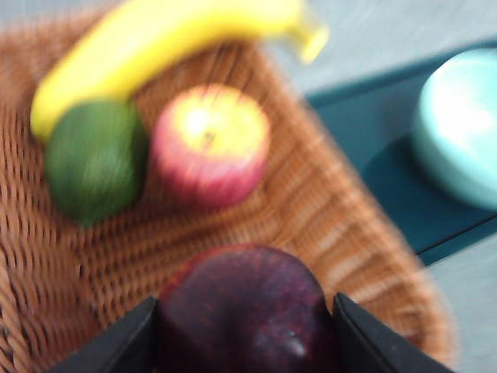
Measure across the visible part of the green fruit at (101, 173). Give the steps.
Physical span: about 6.8 cm
Endpoints: (78, 104), (115, 213)
Span in the image = sqrt((115 - 78)^2 + (213 - 104)^2) = 115 px
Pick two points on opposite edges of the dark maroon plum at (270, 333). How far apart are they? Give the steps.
Physical span: about 4.8 cm
Endpoints: (157, 333), (333, 333)
Span in the image = 333 - 157 = 176 px
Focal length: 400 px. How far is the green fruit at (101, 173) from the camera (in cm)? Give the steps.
Depth = focal length * physical span / span in the image = 400 * 6.8 / 115 = 23.7 cm
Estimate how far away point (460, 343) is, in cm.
25.9
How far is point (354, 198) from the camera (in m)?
0.225
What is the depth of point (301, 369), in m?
0.098
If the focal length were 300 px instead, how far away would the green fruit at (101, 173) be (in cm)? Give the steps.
Depth = focal length * physical span / span in the image = 300 * 6.8 / 115 = 17.7 cm
